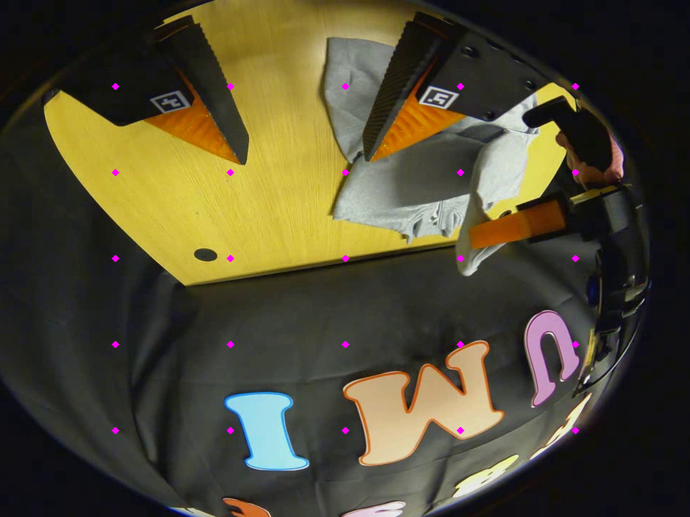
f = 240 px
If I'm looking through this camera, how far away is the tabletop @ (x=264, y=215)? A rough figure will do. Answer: The tabletop @ (x=264, y=215) sits about 0.40 meters away.
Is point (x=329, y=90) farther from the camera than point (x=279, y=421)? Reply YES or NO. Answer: NO
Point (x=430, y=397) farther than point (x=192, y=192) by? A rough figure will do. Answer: Point (x=430, y=397) is farther by 0.13 meters.
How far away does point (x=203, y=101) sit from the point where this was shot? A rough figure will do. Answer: Approximately 0.06 meters.
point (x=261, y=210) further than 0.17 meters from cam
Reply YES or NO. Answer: YES
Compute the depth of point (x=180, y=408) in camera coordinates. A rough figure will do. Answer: Approximately 0.37 meters.
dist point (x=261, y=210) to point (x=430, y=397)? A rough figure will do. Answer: Straight line: 0.60 meters.
